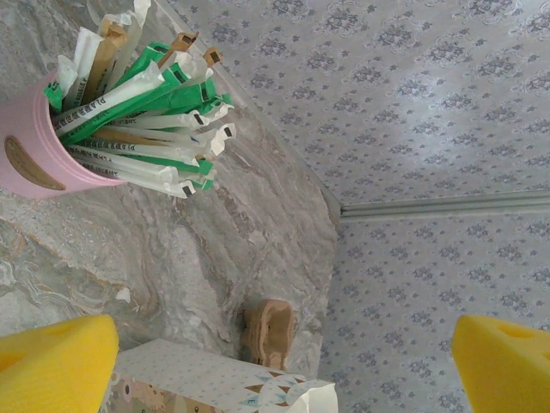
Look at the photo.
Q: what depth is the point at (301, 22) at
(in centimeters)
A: 53.7 cm
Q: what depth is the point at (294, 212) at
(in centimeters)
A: 79.8 cm
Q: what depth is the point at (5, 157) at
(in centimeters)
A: 28.7 cm
